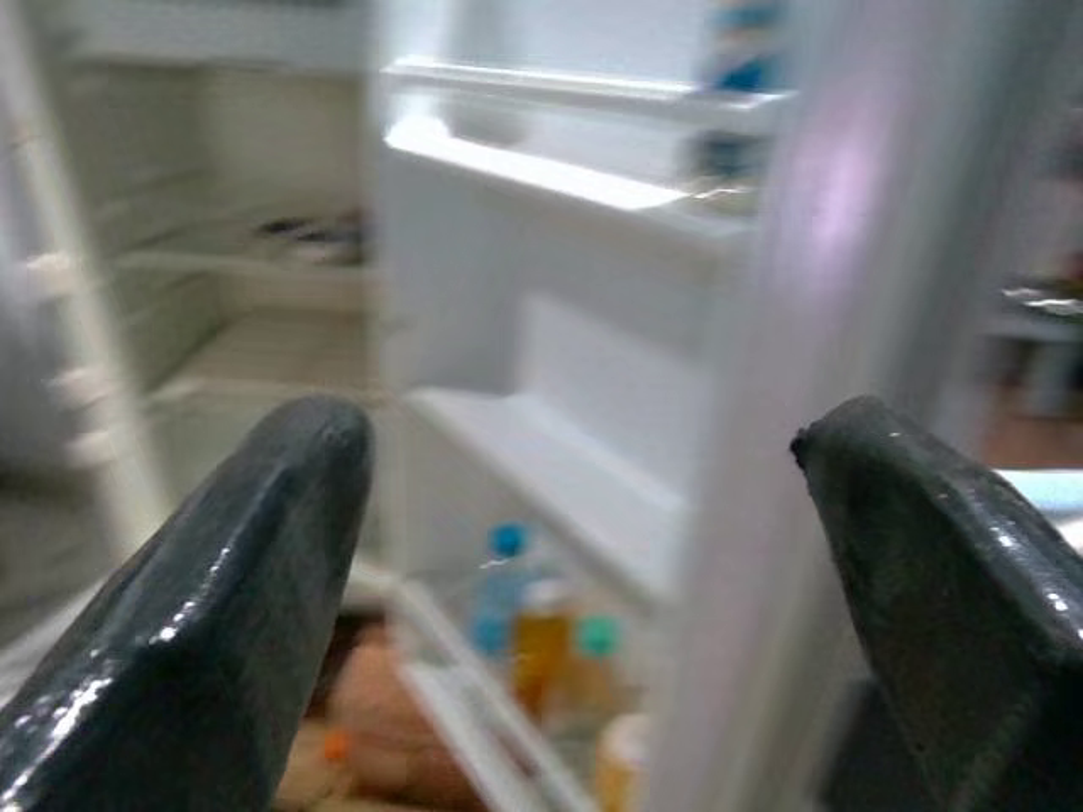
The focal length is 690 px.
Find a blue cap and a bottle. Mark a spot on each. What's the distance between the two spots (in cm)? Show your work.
Blue cap: pixel (505, 537), depth: about 58.8 cm
Bottle: pixel (544, 625), depth: about 54.1 cm
Gap in the image plane: about 6.9 cm
Depth gap = 58.8 - 54.1 = 4.7 cm
Straight-line distance = sqrt(gap in the image plane^2 + depth gap^2) = sqrt(6.9^2 + 4.7^2) = 8.3 cm
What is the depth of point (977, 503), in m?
0.07
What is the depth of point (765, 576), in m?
0.34
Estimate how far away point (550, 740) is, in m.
0.52
